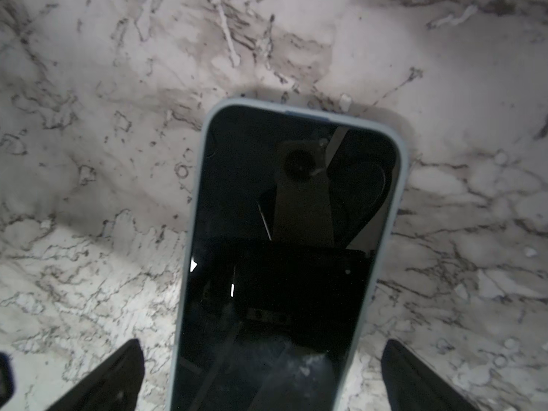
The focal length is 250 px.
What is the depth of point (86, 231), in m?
0.118
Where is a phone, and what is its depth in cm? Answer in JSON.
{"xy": [297, 191], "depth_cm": 9.3}
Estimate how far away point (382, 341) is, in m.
0.107
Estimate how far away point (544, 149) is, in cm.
8.8
